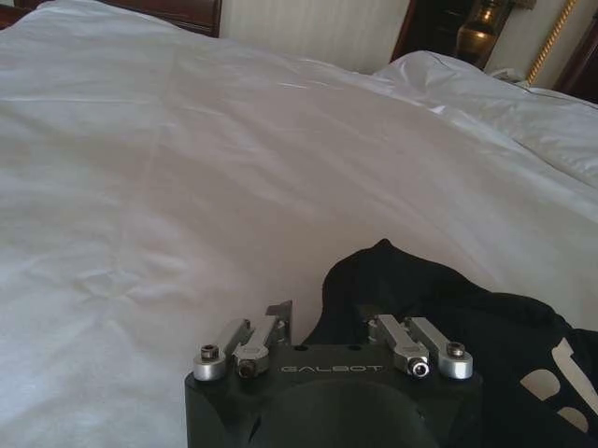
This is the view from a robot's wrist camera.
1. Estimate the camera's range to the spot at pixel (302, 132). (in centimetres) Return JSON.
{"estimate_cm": 53.0}
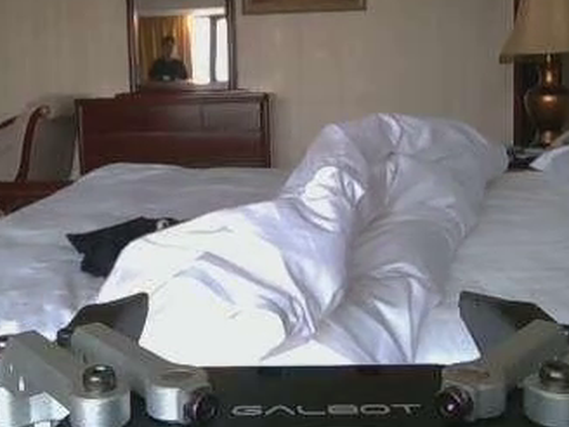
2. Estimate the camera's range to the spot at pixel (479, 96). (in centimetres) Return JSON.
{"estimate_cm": 429.7}
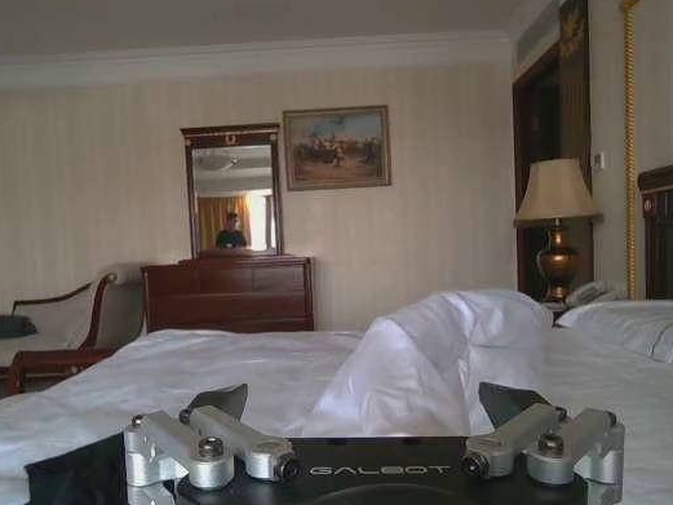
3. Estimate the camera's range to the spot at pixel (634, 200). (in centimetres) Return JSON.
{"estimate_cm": 225.0}
